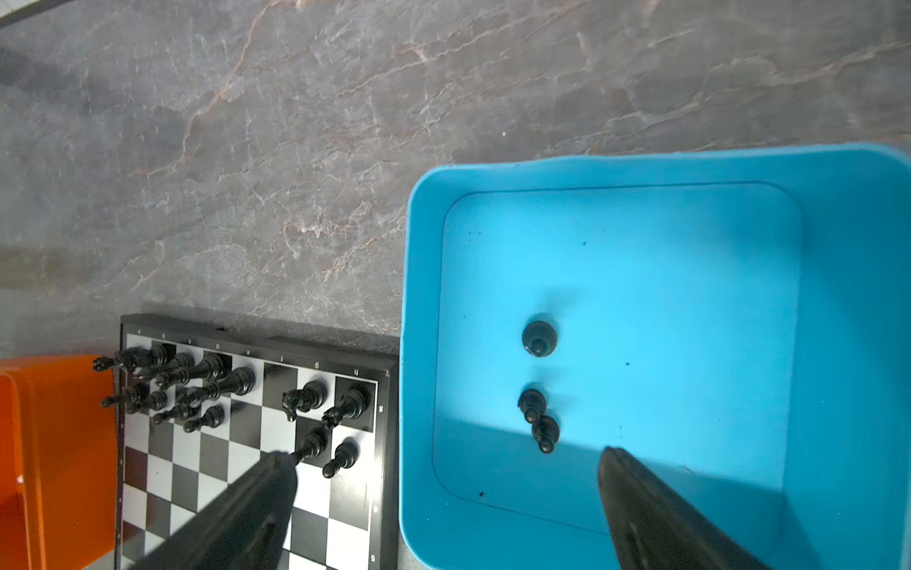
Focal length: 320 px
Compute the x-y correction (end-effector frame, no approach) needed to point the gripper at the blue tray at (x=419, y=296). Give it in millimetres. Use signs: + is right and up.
[-12, 4]

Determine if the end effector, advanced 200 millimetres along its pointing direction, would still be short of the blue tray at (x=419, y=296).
No.

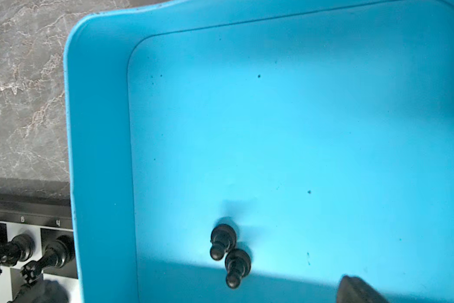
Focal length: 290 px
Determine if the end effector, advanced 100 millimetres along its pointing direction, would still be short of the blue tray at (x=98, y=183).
No.

